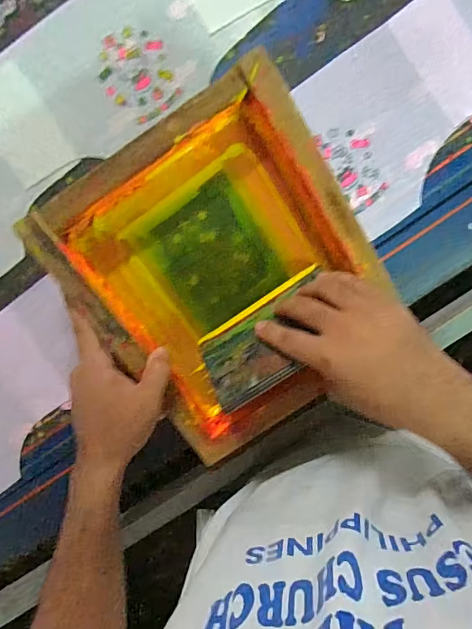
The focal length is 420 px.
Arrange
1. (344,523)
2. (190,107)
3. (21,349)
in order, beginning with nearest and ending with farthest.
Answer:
1. (344,523)
2. (190,107)
3. (21,349)

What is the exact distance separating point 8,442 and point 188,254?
30.5 cm

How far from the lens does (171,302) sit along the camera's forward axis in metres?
0.427

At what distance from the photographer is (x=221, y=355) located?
15.42 inches

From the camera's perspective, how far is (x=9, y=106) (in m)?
0.450

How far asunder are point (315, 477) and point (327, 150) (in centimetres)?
32.6

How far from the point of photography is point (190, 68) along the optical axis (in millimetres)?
436

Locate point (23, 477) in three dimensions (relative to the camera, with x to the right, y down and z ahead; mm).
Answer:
(-253, 194, 495)

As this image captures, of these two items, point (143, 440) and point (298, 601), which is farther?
point (143, 440)

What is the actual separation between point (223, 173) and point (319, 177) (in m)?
0.092

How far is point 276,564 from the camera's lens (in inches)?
11.77

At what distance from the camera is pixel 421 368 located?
288 mm

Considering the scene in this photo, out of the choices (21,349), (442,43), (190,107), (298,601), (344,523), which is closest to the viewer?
(298,601)

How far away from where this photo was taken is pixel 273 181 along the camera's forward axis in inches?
16.05

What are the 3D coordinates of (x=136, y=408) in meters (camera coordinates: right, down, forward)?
(-0.089, 0.085, 0.375)

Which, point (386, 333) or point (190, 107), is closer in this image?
point (386, 333)

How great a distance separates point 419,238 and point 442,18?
20.8 centimetres

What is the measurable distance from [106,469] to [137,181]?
0.863 ft

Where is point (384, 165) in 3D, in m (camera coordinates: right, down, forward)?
(0.151, -0.150, 0.431)

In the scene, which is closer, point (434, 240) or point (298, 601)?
point (298, 601)

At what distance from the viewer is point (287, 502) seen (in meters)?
0.375

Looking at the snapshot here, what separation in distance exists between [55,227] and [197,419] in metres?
0.215

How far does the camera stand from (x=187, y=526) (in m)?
0.569
